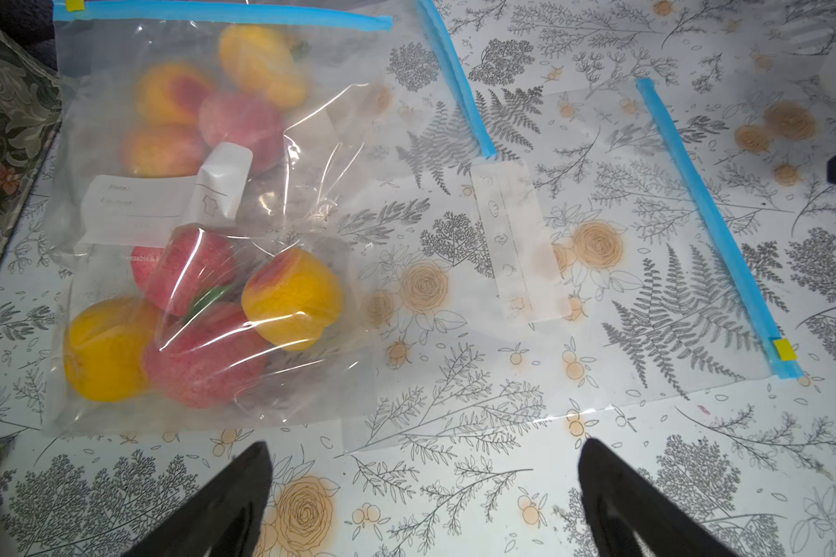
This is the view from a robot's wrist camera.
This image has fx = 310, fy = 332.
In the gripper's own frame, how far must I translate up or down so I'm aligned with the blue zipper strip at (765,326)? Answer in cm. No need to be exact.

5 down

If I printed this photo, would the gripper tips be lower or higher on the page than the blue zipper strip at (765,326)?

lower

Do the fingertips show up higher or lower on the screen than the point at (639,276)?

lower

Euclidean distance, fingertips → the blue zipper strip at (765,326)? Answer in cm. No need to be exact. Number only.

29

